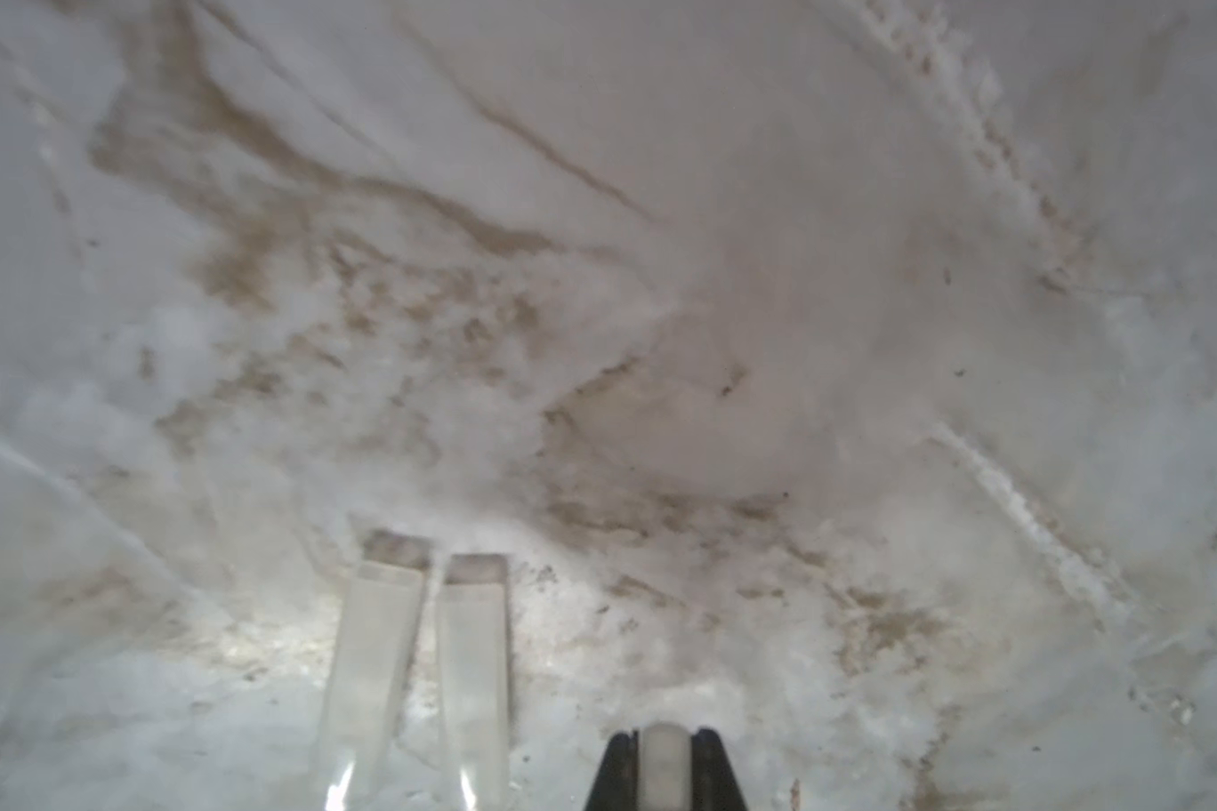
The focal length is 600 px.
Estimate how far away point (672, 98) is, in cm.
8.8
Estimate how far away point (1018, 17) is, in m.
0.09
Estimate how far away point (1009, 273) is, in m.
0.10
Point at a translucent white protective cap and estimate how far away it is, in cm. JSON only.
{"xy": [473, 593], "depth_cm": 10.6}
